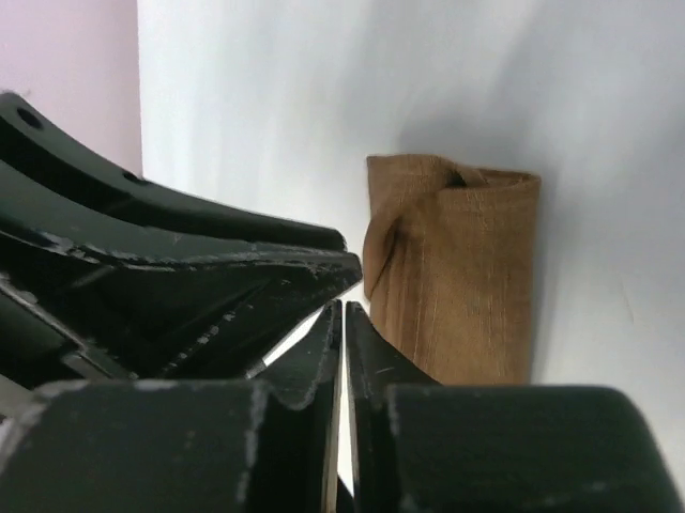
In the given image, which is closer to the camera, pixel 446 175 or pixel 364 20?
pixel 446 175

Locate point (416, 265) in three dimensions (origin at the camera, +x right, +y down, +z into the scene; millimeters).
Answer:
(34, 5, 194)

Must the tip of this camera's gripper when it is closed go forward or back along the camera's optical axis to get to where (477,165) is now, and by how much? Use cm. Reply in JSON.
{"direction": "forward", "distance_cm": 2.8}

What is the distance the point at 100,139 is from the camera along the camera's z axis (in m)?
0.531

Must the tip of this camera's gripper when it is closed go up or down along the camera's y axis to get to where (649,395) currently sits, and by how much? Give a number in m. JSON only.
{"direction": "down", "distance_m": 0.035}

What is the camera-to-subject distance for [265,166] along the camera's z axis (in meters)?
0.308

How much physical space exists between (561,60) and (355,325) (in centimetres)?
11.7

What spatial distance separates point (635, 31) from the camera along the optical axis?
12.6 centimetres

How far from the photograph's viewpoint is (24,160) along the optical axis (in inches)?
4.63

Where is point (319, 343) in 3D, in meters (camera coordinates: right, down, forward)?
(-0.006, 0.021, 0.099)

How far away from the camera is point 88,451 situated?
0.031 metres

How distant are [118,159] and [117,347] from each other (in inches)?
20.67

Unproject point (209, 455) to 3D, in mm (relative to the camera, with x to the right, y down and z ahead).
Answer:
(-10, 15, 31)

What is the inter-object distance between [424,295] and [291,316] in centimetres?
6.9

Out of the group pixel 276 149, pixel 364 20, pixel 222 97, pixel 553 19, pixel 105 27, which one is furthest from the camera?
pixel 105 27

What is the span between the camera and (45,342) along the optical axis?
10.9 centimetres

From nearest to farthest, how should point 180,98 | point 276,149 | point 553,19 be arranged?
point 553,19
point 276,149
point 180,98

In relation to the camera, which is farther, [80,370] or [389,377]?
[80,370]

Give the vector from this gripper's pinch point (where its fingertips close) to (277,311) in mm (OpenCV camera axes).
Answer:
(-22, 4, 3)

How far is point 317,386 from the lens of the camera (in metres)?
0.073

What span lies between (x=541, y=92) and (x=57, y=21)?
0.496 metres

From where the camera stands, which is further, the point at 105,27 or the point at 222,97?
the point at 105,27

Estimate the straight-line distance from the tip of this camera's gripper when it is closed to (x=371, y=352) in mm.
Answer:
57

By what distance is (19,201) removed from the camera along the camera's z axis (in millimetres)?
95

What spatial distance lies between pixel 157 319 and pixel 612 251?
154 mm

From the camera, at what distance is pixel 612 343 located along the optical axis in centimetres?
15.2

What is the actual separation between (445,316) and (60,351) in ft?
0.475
